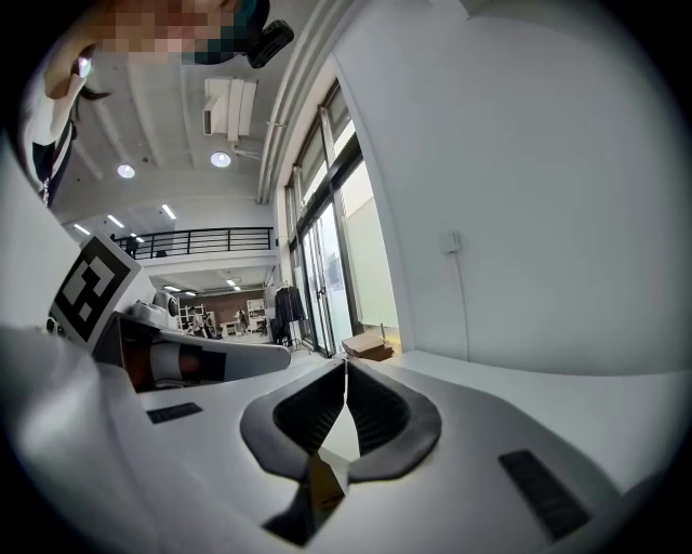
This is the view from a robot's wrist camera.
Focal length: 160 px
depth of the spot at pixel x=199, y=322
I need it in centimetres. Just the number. 454.5
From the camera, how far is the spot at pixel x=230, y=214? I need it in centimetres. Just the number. 425.7
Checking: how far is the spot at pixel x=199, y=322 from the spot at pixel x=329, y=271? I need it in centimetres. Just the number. 569.2
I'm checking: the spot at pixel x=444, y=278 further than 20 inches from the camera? yes
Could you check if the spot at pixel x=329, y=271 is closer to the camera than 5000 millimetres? yes
